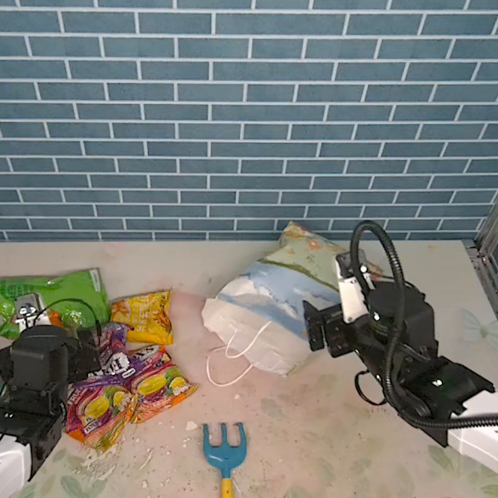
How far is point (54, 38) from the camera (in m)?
0.928
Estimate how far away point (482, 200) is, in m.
1.198
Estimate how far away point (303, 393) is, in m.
0.998
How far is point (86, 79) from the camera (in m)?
0.989
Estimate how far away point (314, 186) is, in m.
1.164
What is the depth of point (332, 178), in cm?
115.0
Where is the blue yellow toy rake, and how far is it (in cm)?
(226, 457), 89.8 cm
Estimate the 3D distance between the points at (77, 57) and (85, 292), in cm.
43.6
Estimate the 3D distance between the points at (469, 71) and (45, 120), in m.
0.785
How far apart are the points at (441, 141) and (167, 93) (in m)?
0.547
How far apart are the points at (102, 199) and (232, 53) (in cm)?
43.2
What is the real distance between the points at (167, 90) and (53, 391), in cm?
60.2
